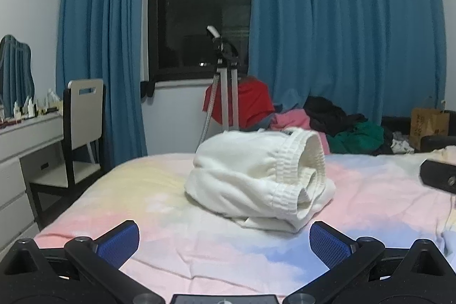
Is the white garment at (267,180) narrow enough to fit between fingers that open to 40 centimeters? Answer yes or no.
yes

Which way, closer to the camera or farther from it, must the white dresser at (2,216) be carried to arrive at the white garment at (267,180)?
closer

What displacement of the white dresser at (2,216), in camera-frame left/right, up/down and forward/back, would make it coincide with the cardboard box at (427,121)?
242.1 centimeters to the right, 52.1 centimeters up and 51.2 centimeters forward

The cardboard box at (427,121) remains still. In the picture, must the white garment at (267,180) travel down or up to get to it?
up

